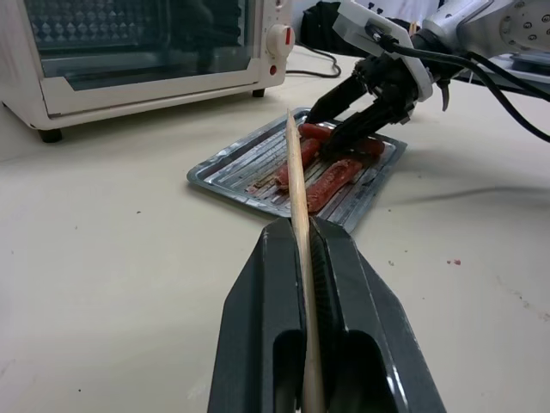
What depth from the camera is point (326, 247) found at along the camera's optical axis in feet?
0.249

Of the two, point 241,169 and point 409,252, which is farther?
point 241,169

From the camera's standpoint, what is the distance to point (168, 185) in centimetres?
25.7

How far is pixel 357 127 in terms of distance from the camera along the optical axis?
1.068 feet

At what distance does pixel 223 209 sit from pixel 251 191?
0.034m

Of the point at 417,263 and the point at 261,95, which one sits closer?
the point at 417,263

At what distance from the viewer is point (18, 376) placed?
132mm

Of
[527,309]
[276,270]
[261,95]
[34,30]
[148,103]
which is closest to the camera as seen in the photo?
[276,270]

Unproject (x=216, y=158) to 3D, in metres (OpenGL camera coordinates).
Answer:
(-0.050, 0.043, -0.294)

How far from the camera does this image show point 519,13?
27.9 cm

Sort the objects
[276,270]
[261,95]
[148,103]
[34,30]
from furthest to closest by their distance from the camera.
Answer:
[261,95], [148,103], [34,30], [276,270]

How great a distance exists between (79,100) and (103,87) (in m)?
0.028

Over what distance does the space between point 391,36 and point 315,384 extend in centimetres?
30.2

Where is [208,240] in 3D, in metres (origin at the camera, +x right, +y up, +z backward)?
(-0.040, -0.020, -0.209)

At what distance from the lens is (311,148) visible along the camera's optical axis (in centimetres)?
32.7

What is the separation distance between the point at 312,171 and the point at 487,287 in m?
0.161

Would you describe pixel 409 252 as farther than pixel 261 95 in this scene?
No

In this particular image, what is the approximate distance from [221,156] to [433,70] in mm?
215

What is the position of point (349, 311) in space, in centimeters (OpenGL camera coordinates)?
(1.4, -1.9, -6.1)

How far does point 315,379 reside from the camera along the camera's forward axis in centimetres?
6.5

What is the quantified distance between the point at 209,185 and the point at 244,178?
3.5cm

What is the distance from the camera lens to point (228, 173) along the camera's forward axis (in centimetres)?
28.1

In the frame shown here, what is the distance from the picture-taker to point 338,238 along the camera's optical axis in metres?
0.079
